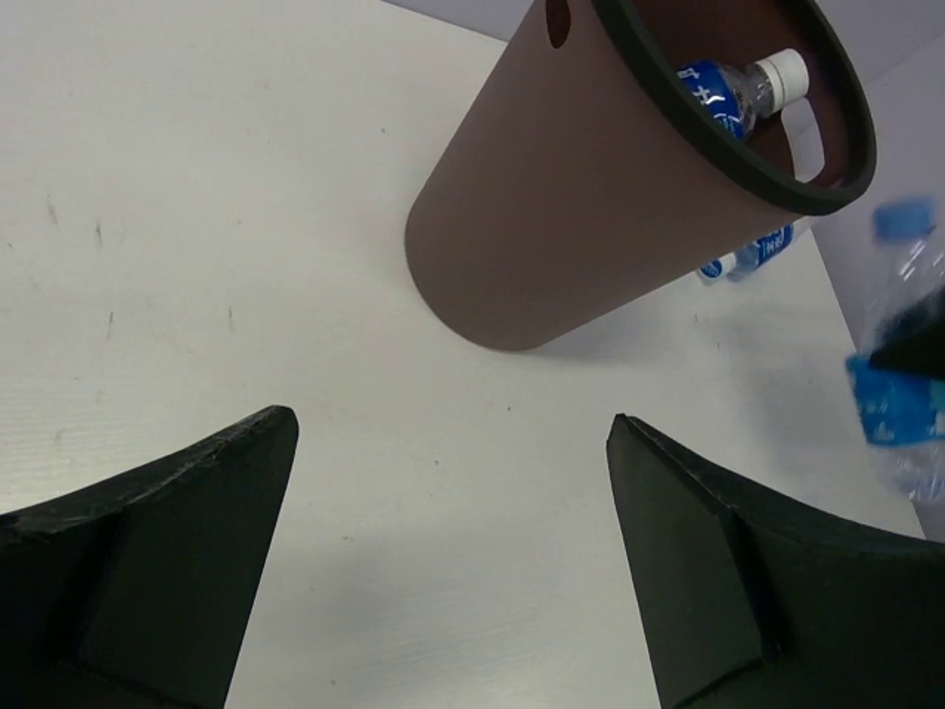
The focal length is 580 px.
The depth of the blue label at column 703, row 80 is 317 millimeters.
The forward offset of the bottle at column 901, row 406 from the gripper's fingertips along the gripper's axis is 155 millimeters.
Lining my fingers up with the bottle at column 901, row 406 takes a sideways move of 311 millimeters right.
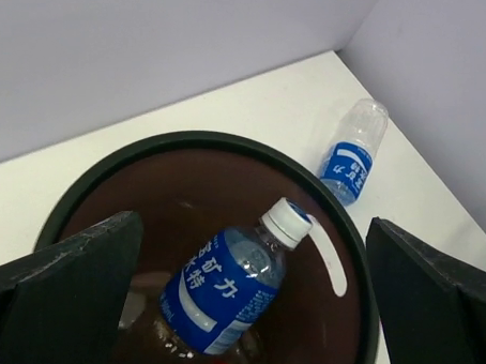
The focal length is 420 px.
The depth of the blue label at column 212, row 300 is 270 millimeters.
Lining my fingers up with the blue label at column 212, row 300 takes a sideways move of 30 millimeters left.
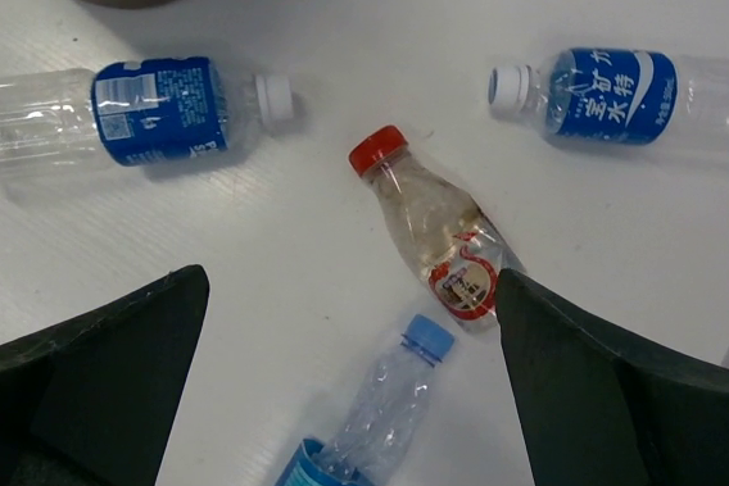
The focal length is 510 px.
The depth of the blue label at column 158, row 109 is 292 millimeters.
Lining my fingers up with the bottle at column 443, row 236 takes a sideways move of 54 millimeters right.
